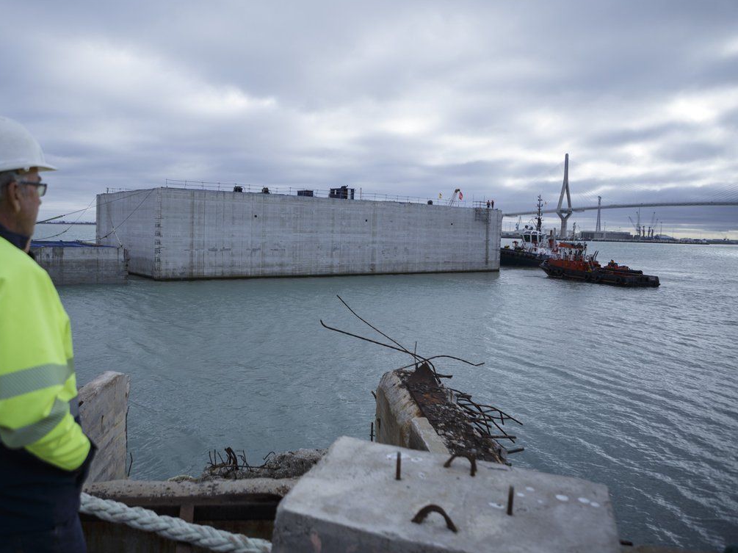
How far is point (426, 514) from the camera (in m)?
1.516
